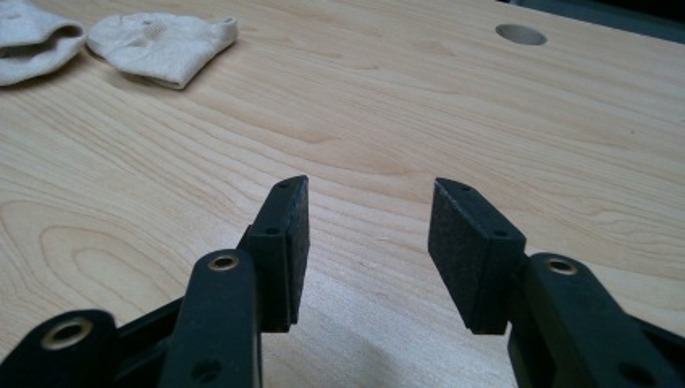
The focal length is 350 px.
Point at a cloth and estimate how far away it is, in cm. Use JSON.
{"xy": [157, 46], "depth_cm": 24.1}
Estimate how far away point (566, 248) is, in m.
0.166
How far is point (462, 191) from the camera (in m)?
0.094
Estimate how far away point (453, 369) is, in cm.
12.5
